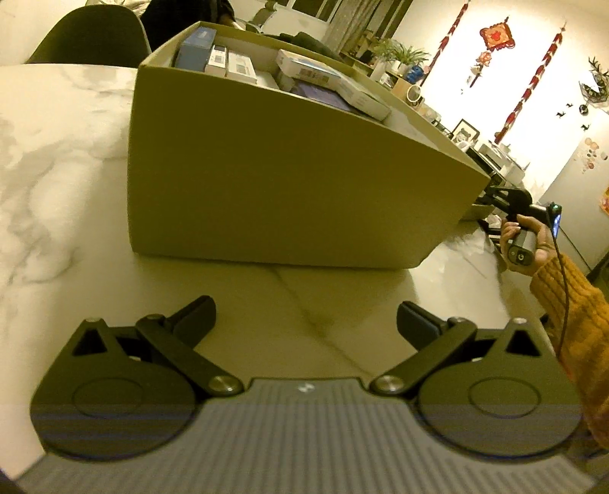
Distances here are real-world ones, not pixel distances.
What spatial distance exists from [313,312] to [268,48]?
13.23 inches

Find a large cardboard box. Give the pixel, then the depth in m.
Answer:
(289,190), 0.150 m

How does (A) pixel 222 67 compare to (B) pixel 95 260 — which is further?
(A) pixel 222 67

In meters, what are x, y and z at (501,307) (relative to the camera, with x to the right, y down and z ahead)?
(0.257, 0.093, 0.302)

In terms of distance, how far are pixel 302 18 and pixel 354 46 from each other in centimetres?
105.8

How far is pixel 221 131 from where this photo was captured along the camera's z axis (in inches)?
4.51

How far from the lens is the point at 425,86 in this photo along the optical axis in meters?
2.811

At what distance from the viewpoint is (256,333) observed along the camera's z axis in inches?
6.21

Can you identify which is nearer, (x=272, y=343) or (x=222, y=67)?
(x=272, y=343)

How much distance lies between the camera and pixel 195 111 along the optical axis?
0.341 ft

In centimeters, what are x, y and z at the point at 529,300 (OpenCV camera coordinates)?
(38.0, 10.7, 36.7)

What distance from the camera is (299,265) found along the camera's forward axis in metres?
0.204

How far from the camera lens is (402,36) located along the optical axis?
3.154 m

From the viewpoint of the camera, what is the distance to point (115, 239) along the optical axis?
0.157 meters

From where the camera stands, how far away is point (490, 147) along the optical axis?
5.857 feet

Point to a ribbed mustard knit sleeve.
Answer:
(574, 304)

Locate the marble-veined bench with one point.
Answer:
(57,182)

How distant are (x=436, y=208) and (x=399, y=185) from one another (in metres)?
0.049

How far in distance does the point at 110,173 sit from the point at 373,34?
5.164 metres

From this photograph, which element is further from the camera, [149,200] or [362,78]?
[362,78]
